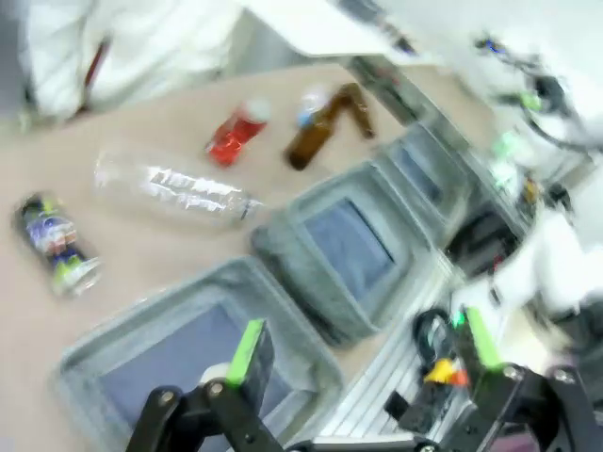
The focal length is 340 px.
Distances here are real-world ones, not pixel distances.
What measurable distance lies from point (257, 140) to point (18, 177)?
17.23 inches

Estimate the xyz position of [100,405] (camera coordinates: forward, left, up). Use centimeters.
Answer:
(29.5, 22.0, -19.1)

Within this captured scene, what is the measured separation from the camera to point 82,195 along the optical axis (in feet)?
1.360

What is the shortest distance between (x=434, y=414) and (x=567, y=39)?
8.498 feet

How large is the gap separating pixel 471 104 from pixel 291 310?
87.26 inches

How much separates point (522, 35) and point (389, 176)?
7.316 ft

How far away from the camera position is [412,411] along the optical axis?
60.8 cm

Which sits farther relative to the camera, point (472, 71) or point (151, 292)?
point (472, 71)

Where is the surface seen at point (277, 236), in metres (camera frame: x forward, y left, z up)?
(0.470, 0.033, -0.008)

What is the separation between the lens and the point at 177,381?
0.364 metres

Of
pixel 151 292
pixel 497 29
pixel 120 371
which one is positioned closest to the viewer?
pixel 120 371

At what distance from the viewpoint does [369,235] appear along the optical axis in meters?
0.657

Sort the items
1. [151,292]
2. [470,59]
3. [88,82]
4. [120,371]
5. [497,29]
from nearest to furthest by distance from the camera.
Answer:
[120,371]
[151,292]
[88,82]
[497,29]
[470,59]

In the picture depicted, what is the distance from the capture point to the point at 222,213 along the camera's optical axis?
0.513 meters

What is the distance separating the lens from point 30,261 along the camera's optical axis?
33.5 centimetres

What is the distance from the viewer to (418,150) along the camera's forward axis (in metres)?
0.916

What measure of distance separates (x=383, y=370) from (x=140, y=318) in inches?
22.32

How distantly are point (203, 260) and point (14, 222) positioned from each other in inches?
11.09

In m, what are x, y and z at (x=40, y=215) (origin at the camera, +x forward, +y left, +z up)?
(0.326, 0.312, 0.019)

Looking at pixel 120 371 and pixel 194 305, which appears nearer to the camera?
pixel 120 371

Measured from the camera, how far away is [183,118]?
58.0 cm

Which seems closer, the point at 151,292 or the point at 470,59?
the point at 151,292

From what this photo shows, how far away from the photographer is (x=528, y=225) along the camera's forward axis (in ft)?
5.272
